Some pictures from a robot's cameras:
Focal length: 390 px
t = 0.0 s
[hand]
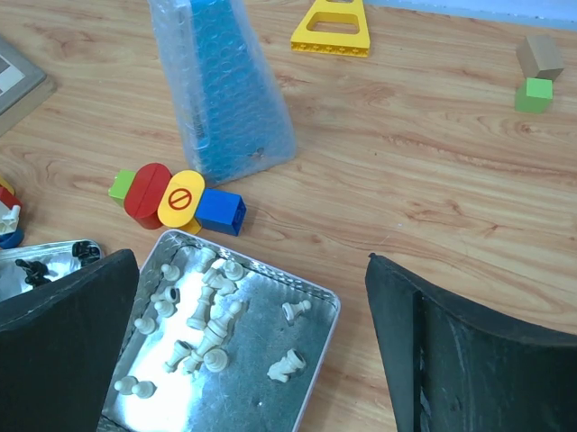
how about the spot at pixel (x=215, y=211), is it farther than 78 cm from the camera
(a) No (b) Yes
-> a
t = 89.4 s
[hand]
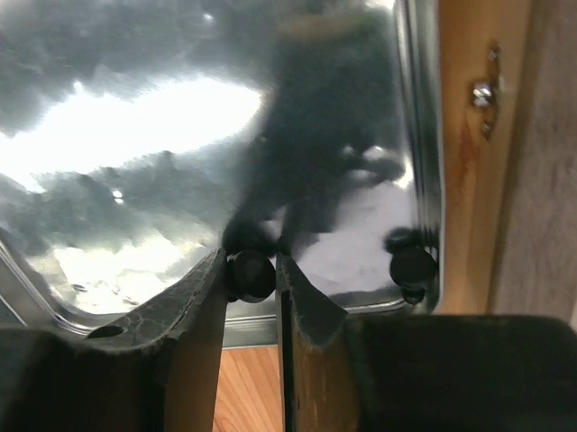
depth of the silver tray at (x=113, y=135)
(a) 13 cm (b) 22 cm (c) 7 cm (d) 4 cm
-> a
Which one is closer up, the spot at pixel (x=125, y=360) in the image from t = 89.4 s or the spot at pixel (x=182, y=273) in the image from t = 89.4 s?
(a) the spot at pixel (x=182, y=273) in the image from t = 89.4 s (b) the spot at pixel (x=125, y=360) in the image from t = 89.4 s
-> b
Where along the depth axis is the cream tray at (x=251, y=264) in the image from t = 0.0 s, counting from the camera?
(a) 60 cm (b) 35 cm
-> b
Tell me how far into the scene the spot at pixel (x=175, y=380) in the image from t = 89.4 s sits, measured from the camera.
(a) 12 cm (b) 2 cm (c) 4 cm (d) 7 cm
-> d
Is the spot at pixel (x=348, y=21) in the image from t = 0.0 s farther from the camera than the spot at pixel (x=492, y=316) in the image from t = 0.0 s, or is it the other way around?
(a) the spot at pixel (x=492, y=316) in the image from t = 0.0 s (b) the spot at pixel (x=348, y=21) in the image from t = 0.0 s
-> b
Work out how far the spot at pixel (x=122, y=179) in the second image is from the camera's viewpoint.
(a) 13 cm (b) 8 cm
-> a
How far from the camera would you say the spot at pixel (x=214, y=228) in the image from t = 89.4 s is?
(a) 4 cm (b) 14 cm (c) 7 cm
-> b
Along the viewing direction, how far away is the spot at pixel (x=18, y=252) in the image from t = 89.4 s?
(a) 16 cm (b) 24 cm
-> a
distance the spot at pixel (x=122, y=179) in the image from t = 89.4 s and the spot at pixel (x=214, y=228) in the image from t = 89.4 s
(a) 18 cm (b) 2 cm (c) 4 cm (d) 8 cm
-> c
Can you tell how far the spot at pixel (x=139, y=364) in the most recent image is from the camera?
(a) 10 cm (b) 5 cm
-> b
